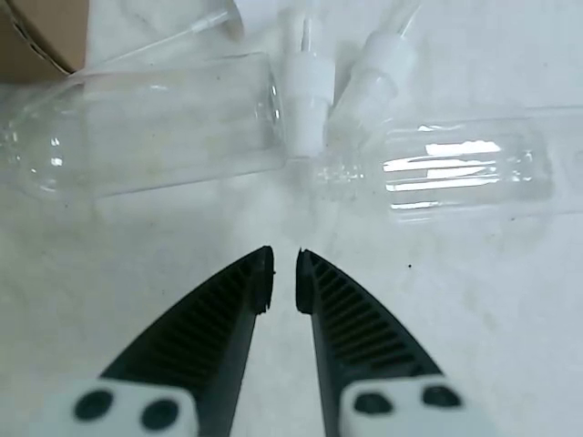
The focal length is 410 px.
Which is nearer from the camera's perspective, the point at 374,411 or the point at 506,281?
the point at 374,411

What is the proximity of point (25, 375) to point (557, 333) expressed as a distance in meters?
0.23

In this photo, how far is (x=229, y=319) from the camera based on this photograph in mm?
106

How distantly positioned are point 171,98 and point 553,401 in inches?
8.48

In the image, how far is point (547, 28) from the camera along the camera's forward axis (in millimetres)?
214

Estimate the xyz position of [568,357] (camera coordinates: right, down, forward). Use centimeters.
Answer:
(12.1, 6.2, 18.4)

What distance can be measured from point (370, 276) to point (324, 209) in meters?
0.04

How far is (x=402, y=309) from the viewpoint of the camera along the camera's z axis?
18.3 cm

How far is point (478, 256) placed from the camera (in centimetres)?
18.6

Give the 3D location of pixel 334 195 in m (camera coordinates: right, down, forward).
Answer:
(0.017, -0.011, 0.187)

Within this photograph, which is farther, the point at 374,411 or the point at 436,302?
the point at 436,302

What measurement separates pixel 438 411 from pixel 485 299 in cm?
12.3

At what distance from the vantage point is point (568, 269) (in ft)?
0.62

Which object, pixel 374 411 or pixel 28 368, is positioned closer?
pixel 374 411

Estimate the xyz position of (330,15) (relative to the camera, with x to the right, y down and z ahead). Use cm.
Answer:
(1.5, -9.8, 19.9)

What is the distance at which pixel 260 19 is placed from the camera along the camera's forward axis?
176mm

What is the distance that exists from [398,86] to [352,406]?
142mm

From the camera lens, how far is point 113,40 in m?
0.18

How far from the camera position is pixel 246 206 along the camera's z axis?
0.18m

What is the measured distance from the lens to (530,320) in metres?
0.18

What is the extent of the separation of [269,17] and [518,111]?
0.420 ft
